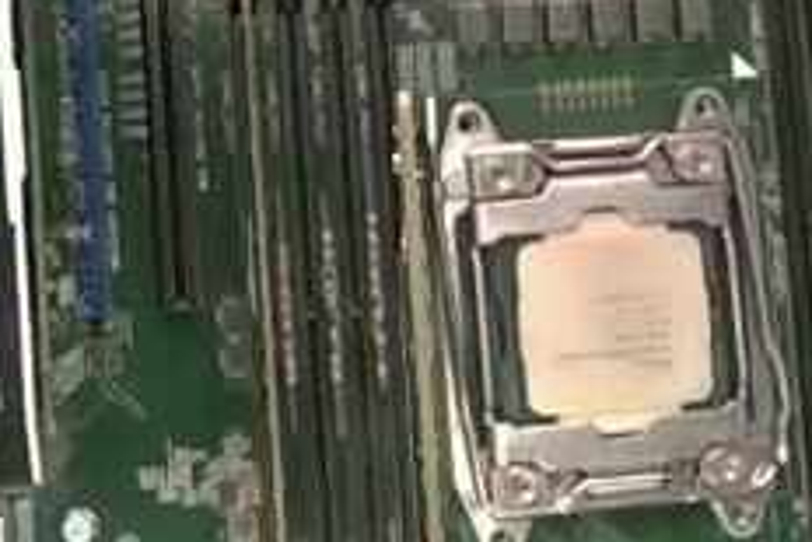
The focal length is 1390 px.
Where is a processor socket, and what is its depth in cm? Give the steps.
Position in the image: (617, 379)
Edges: (595, 136), (628, 505)
Span in pixels = √((628 - 595)² + (505 - 136)²) = 370 px
True span ≈ 8.4 cm
Distance from the camera = focal length × true span / span in pixels = 1390 × 8.4 / 370 = 31.6 cm
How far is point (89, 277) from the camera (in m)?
0.293
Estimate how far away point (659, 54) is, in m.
0.325
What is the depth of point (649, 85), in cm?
32.4
